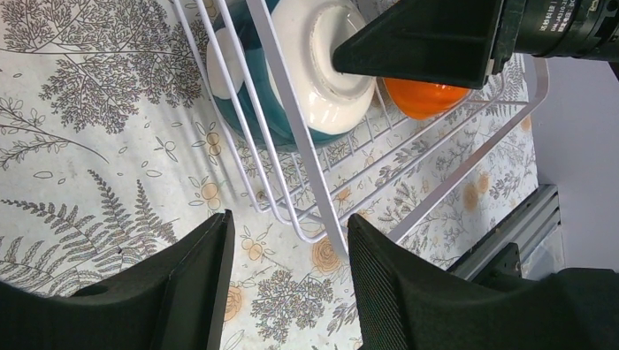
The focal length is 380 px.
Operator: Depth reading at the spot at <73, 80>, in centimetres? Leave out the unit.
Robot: 20.7
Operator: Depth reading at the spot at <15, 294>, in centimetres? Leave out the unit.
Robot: 3.8
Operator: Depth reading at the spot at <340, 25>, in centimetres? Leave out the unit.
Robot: 22.0
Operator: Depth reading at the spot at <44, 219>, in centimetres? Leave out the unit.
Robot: 20.0
